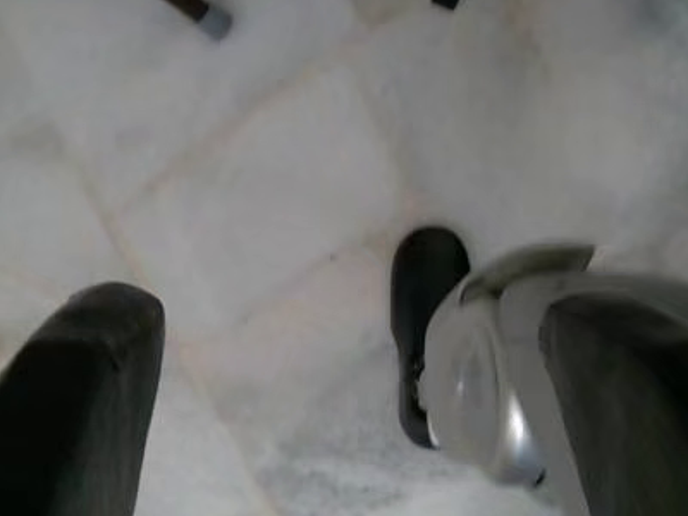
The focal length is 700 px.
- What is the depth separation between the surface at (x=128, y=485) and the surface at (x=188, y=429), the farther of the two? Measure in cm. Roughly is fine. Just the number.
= 56
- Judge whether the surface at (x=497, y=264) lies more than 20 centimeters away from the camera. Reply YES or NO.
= YES
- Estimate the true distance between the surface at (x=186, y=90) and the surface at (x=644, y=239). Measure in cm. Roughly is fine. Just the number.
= 42
